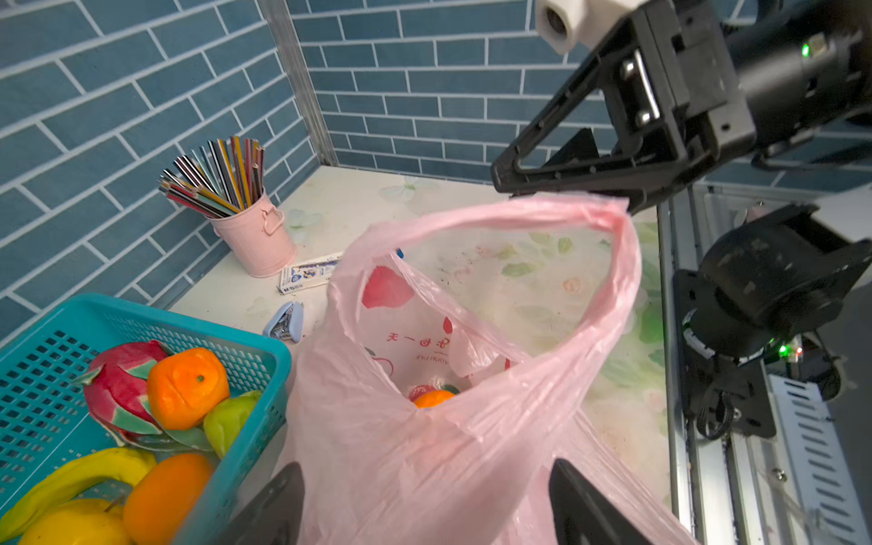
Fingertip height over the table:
24 centimeters
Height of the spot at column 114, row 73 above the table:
26 centimeters
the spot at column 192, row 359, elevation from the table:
9 centimeters
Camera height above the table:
35 centimeters
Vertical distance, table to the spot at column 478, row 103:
12 centimeters
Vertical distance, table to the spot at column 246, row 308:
0 centimeters
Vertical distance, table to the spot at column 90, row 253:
11 centimeters
